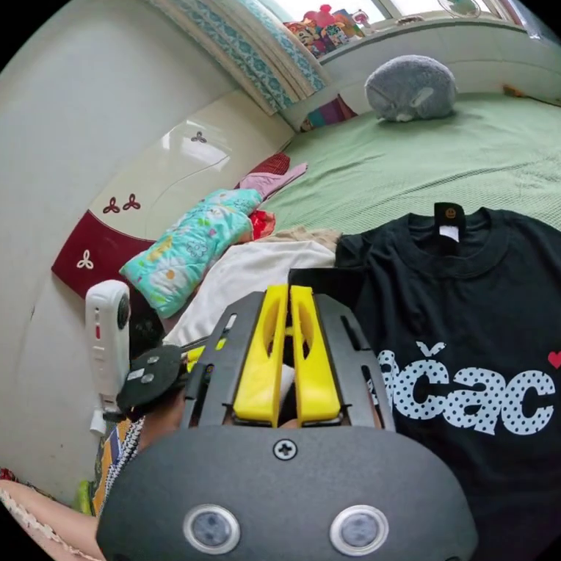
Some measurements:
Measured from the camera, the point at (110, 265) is 77.2 cm away.
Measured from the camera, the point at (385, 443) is 4.1 cm away.
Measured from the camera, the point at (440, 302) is 24.7 cm away.
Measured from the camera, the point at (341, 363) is 7.1 cm away.
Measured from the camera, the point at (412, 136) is 56.8 cm away.
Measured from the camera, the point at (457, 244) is 26.0 cm away.
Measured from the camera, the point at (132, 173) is 82.5 cm away.
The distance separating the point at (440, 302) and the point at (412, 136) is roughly 70.2 cm.
